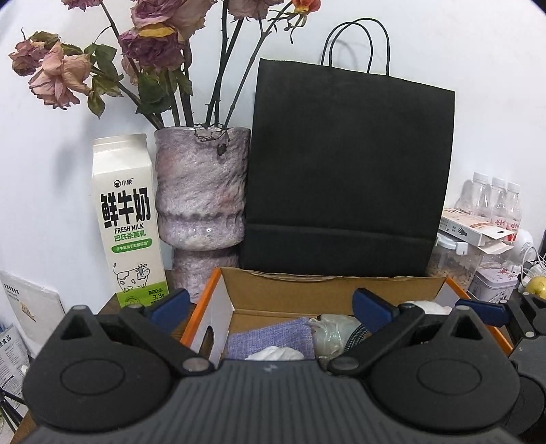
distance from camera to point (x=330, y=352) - 221 mm
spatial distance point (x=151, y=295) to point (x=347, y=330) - 242 mm
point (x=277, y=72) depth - 250 mm
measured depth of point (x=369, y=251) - 305 mm
